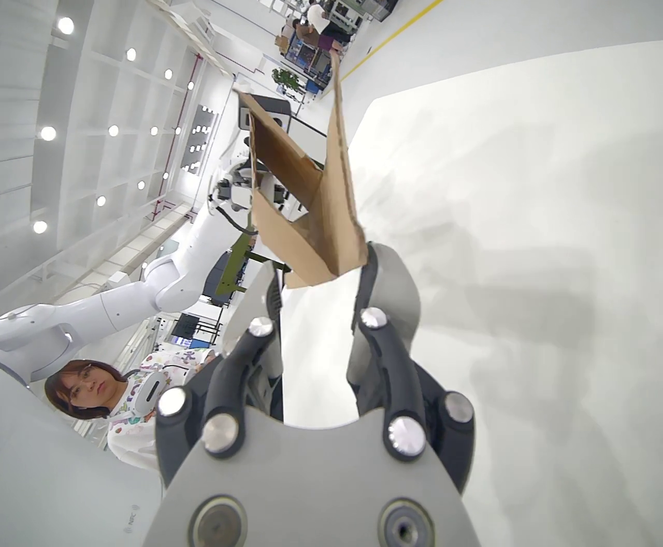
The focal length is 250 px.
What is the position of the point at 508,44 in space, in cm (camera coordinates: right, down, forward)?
(68.8, -80.9, 86.0)

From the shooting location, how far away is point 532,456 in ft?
0.39

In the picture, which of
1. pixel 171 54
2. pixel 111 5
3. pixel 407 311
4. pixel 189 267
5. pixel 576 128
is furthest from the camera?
pixel 171 54

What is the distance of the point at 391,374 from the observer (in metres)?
0.07

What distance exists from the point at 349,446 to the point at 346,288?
1.112 ft

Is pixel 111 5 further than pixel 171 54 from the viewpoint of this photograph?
No

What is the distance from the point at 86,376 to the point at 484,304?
45.25 inches

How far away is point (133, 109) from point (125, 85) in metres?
0.45

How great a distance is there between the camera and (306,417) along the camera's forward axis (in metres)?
0.38

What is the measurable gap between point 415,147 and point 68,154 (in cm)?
544.6

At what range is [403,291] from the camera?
87 mm

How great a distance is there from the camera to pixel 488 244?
19.3 centimetres

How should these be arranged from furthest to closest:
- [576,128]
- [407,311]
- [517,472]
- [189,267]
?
[189,267]
[576,128]
[517,472]
[407,311]

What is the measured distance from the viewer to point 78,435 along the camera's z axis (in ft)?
1.17

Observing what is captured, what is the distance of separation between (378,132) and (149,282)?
0.59 metres

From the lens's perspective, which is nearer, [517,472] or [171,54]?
[517,472]

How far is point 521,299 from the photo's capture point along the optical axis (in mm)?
156

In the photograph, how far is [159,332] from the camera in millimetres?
4490

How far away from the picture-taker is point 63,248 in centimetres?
396.3

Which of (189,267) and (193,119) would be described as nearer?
(189,267)

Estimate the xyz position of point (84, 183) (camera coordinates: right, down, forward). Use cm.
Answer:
(-419.8, -126.8, 395.5)

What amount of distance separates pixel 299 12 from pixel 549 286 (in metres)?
4.70

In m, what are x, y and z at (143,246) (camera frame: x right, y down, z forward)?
(-3.987, -0.248, 5.172)
